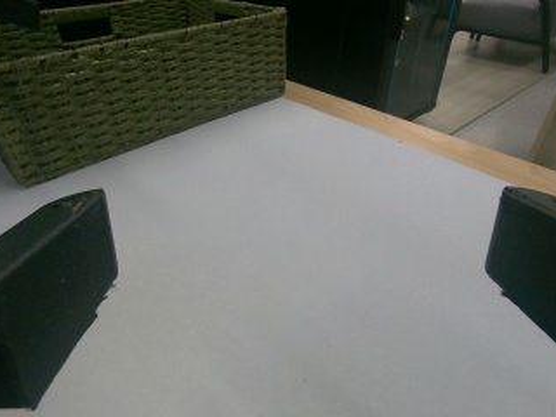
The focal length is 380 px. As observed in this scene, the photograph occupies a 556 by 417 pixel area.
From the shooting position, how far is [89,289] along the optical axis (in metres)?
0.076

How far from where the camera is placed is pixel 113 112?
1.329ft

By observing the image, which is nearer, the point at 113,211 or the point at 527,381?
the point at 527,381

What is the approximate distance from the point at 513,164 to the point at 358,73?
1.127 m

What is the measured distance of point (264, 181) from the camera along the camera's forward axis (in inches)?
15.49

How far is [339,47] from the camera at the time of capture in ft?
4.733

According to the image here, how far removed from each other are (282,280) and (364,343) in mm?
75

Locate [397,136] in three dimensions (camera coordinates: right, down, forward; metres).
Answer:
(0.162, -0.098, 0.516)

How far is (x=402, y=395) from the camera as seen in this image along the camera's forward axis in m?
0.214

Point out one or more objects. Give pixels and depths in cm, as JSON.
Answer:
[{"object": "basket", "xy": [124, 79], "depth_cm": 39.6}]

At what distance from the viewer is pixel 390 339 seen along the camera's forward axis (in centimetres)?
24.4

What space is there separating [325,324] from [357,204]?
14.3 cm

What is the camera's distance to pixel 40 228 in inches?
2.70

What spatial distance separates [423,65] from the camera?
186.4cm

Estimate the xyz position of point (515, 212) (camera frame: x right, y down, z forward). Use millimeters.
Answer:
(51, 1, 81)

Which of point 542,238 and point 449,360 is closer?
point 542,238

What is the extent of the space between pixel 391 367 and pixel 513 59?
135.75 inches

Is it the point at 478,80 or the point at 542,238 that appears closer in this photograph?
the point at 542,238
